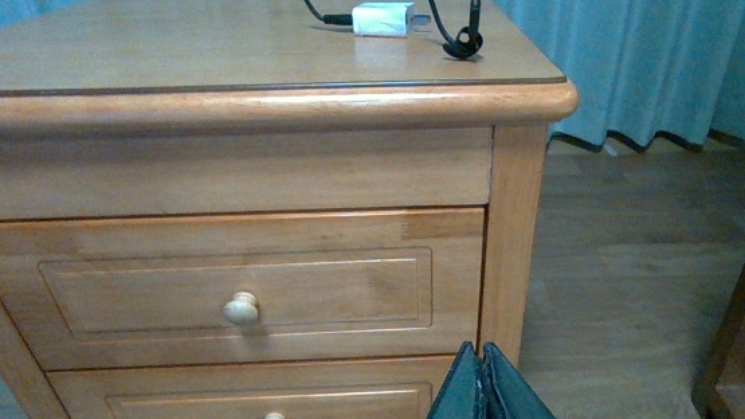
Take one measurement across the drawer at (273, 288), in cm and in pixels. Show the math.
Real size ≈ 37.1 cm
Edges: (2, 297), (480, 282)
Size in the image = √((480 - 2)² + (297 - 282)²) = 478 px
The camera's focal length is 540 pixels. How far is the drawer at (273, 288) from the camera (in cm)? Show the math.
Distance from the camera = focal length · real size / size in the image = 540 · 37.1 / 478 = 41.9 cm
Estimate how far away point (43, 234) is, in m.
0.382
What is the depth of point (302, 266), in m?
0.408
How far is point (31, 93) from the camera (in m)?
0.329
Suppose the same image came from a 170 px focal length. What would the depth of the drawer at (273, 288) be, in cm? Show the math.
Distance from the camera = focal length · real size / size in the image = 170 · 37.1 / 478 = 13.2 cm
